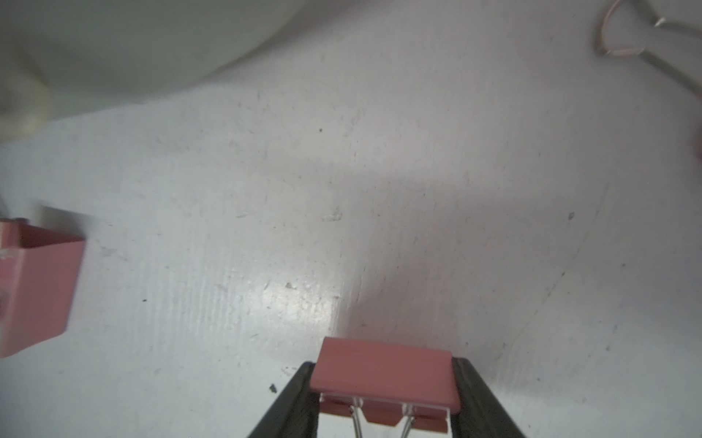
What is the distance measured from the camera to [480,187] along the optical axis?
0.324 ft

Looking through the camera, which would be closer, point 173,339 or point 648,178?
point 648,178

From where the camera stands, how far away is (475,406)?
0.225ft

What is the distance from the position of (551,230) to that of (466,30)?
3.13 inches

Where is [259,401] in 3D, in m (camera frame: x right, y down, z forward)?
(-0.050, 0.080, 0.120)

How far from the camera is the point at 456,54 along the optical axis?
92 millimetres

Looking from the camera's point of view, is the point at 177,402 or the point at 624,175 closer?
the point at 624,175

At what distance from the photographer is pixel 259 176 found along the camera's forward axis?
10.3 cm

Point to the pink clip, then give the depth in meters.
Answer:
(383, 373), 0.080 meters

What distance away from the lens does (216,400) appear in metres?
0.121

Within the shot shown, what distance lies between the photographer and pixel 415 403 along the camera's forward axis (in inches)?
2.90

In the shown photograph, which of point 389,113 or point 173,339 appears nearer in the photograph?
point 389,113

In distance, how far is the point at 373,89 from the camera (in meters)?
0.096

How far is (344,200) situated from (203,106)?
6.8cm

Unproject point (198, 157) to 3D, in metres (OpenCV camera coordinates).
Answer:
(-0.069, -0.027, 0.103)

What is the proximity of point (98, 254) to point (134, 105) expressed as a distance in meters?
0.066

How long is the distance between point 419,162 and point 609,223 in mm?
78

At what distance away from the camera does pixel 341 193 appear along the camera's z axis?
0.336 ft
